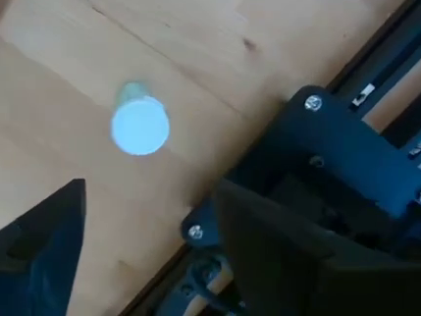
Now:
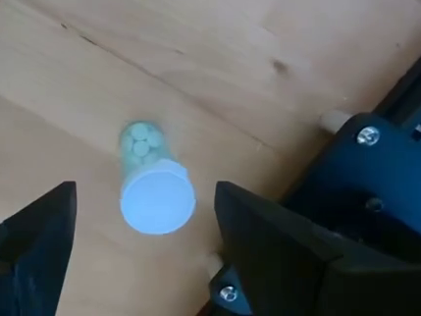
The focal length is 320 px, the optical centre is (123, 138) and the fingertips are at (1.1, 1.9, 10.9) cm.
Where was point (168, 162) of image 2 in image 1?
[151, 99]
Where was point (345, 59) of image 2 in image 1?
[303, 44]
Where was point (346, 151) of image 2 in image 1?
[296, 115]
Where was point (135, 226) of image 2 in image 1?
[123, 145]
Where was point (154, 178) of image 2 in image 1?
[140, 107]
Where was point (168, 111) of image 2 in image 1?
[157, 75]
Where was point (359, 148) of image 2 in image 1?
[306, 113]
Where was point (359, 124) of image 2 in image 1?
[307, 93]
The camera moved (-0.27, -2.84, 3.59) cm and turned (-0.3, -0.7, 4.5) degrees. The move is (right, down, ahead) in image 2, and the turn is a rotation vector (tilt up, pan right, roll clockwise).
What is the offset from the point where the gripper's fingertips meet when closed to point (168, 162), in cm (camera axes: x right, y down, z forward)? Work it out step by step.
Same point in image 1: (151, 99)
Lens distortion: small
With the camera's turn undone = (151, 99) rotated by (0.3, 0.7, -4.5) degrees = (152, 95)
Shift in y = 95 - 162 = -67 px
Pixels from centre = 95 - 138 = -43 px
Depth = (focal length × move down - pixels from centre × move ahead) / shift = (320 × (-2.84) - (-43) × 3.59) / (-67) = (-908.8 - (-154.37)) / (-67) = -754.43 / (-67) = 11.3 cm
Right of the camera = (x - centre x) × depth / focal length = (168 - 123) × 11.3 / 320 = 1.6 cm
Down from the camera = (y - centre y) × depth / focal length = (162 - 138) × 11.3 / 320 = 0.8 cm
Offset = (right, down, depth) - fingertips = (1.6, 0.8, 11.3) - (1.1, 1.9, 10.9) = (0.5, -1.1, 0.4) cm
Between the fingers? maybe
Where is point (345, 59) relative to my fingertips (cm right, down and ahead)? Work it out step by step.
Same point in image 1: (303, 44)
Lens distortion: small
With the camera's turn undone = (303, 44) rotated by (0.3, 0.7, -4.5) degrees = (300, 27)
Shift in x = 300 - 345 = -45 px
Pixels from centre = 300 - 123 = 177 px
Depth = (focal length × move right - pixels from centre × move ahead) / shift = (320 × (-0.27) - 177 × 3.59) / (-45) = (-86.4 - 635.43) / (-45) = -721.83 / (-45) = 16.0 cm
Right of the camera ≈ 11.3 cm
Down from the camera ≈ -4.0 cm
Offset = (right, down, depth) - fingertips = (11.3, -4.0, 16.0) - (1.1, 1.9, 10.9) = (10.2, -5.9, 5.1) cm
Between the fingers? no
